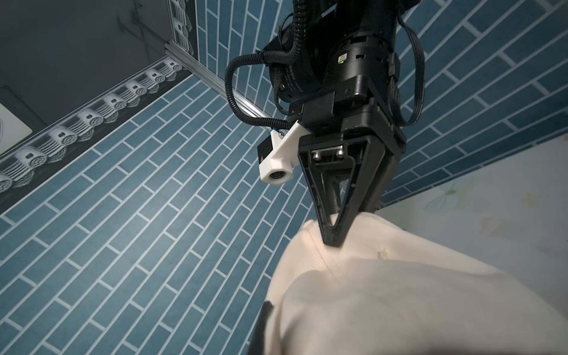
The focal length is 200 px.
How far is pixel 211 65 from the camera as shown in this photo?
2.373ft

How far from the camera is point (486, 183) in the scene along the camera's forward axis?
426mm

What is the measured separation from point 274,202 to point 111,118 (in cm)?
55.3

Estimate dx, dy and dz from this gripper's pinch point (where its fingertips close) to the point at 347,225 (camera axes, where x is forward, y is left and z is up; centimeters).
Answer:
(3.9, -4.7, 2.8)

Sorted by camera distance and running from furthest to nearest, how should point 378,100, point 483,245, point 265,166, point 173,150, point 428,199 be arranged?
point 173,150 > point 428,199 > point 483,245 > point 265,166 > point 378,100

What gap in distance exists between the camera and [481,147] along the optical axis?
477 mm

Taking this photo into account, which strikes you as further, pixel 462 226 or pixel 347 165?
pixel 462 226

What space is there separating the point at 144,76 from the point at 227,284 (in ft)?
2.287

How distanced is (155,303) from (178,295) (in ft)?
0.171

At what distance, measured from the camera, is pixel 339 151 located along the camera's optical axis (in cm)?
13.6

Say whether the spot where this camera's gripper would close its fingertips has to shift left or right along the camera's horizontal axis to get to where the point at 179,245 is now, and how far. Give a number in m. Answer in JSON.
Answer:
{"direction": "left", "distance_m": 0.266}

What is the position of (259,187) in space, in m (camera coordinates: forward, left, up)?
(0.672, 0.063, 0.008)

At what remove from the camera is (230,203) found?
62.4 centimetres

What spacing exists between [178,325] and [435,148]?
77.7cm

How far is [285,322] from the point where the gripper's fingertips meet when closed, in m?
0.010

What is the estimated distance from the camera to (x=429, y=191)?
21.78 inches

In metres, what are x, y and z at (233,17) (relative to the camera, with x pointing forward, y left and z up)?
(0.559, 0.125, 0.457)

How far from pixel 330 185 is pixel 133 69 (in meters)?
0.807

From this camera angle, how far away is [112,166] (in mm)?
558

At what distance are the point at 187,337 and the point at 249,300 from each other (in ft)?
0.537

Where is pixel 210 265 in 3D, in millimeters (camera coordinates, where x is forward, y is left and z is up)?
(545, 184, -192)

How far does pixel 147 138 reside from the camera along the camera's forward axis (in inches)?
24.19

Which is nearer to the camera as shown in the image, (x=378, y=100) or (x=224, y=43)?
(x=378, y=100)

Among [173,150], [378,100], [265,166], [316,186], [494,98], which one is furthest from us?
[173,150]

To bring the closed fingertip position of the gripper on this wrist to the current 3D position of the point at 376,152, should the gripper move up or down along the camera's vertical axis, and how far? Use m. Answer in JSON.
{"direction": "up", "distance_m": 0.073}

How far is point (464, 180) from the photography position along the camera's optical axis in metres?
0.473

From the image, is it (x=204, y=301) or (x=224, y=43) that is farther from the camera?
(x=224, y=43)
